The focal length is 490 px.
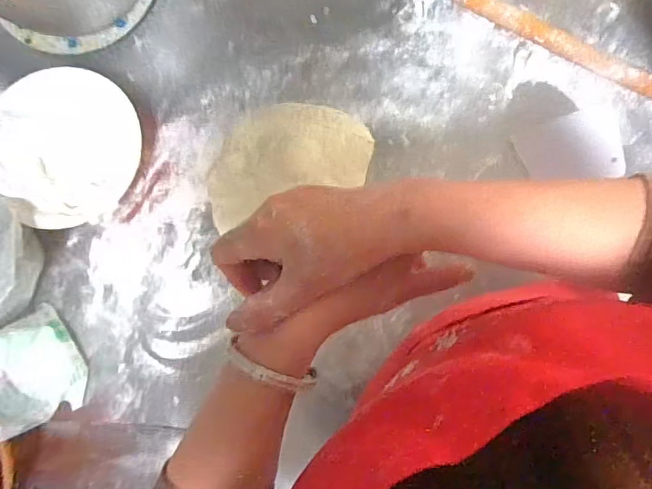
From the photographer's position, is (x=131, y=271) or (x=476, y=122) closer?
(x=476, y=122)

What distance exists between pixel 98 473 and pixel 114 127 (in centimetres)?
41.4

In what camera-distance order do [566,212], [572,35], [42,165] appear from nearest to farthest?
[566,212] < [572,35] < [42,165]

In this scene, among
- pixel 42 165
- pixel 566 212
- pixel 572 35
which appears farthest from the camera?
pixel 42 165

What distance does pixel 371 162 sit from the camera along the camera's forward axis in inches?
24.36

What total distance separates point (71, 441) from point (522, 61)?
0.733 metres

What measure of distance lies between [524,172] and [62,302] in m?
0.601

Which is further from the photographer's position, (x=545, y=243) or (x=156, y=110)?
(x=156, y=110)

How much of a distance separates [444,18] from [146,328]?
54.6cm

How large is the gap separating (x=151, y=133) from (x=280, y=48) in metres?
0.199

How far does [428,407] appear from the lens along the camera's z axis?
21.2 cm

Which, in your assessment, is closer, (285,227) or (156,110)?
(285,227)

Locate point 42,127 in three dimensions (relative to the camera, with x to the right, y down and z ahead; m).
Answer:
(-0.311, -0.134, 0.614)

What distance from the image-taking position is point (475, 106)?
23.58 inches

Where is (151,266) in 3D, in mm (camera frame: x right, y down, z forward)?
(-210, 26, 666)

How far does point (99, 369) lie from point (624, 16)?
809 millimetres

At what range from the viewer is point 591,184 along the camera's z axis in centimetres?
25.1

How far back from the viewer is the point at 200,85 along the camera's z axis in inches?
26.55

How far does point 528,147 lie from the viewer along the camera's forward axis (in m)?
0.574

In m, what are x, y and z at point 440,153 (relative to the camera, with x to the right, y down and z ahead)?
(0.148, -0.116, 0.604)

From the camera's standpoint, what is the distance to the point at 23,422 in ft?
1.860

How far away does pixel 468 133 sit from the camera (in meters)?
0.598

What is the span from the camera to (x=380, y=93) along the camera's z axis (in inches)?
24.71
